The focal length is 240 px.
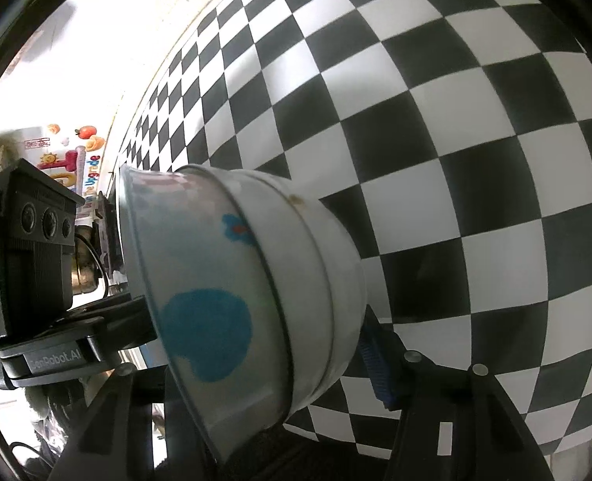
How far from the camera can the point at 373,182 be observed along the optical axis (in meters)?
0.115

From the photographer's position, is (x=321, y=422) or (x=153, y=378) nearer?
(x=153, y=378)

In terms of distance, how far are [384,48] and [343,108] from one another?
46 mm

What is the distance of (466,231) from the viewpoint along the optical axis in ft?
0.290

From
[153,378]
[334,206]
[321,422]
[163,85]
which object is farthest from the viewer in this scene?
[163,85]

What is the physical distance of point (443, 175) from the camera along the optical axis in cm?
9.2

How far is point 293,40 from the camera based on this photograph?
5.17 inches

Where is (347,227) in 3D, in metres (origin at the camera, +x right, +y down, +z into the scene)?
(0.028, -0.007, 0.127)

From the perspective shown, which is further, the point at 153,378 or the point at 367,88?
the point at 367,88

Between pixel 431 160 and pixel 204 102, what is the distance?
0.220 meters

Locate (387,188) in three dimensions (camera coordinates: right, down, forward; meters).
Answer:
(0.045, -0.026, 0.111)

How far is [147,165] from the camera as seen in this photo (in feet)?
1.093

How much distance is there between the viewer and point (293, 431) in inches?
7.30

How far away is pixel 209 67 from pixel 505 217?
0.928ft

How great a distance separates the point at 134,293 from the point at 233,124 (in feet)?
0.496

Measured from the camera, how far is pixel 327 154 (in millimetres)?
130

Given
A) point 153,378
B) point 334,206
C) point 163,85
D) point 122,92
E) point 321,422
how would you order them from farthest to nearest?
point 122,92 → point 163,85 → point 321,422 → point 334,206 → point 153,378

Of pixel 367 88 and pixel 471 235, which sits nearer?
pixel 471 235

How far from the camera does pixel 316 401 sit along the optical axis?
0.532ft

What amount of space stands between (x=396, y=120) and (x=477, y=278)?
0.085 m

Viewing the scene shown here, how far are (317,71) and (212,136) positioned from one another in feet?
0.390

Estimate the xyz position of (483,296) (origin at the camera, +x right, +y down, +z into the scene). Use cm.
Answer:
(8.6, 2.5, 8.5)

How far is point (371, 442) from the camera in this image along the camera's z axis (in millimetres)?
131
